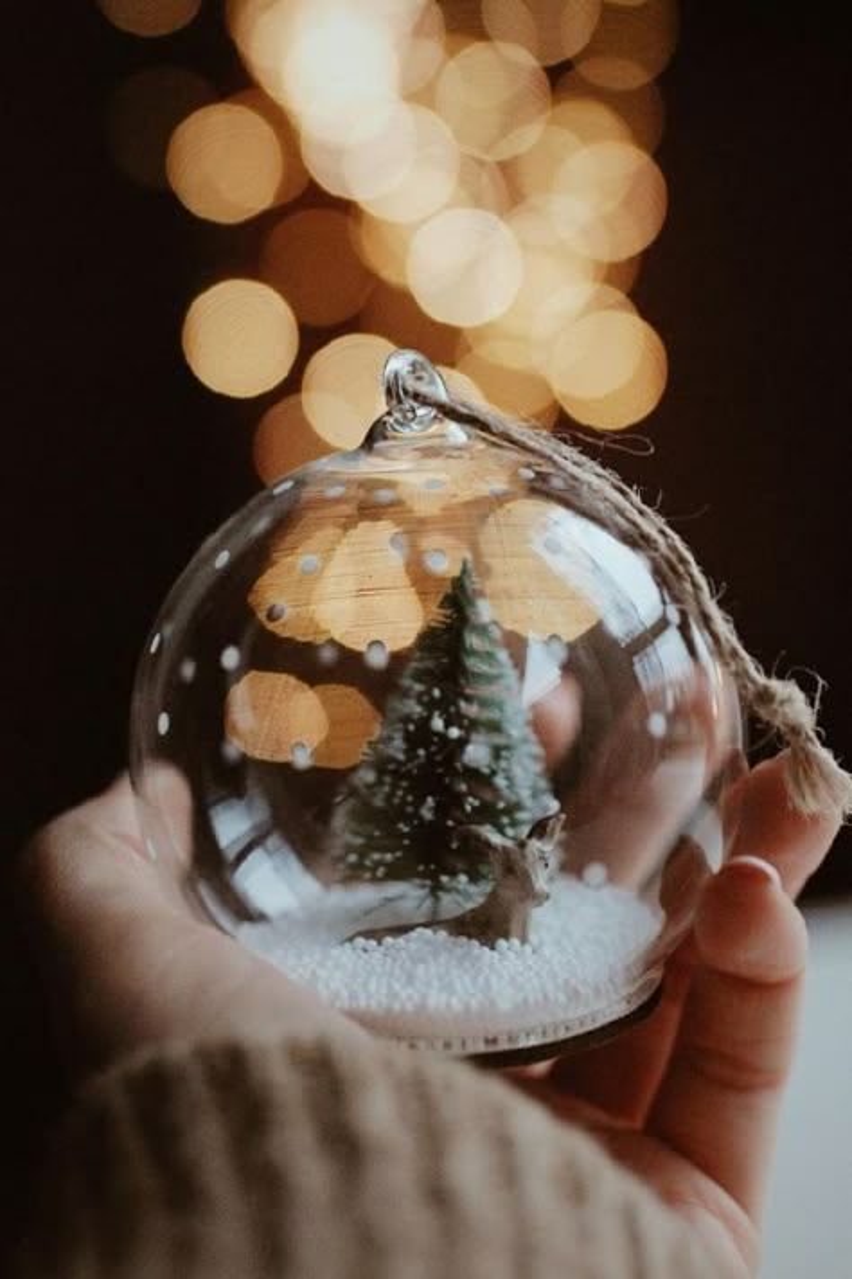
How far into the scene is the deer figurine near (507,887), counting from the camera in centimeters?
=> 26.4 cm.
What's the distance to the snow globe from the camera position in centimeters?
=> 26.7 cm.
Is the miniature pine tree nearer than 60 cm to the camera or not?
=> Yes.
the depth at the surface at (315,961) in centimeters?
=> 26.5 cm.
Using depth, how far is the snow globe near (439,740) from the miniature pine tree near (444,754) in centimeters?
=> 0.2 cm.
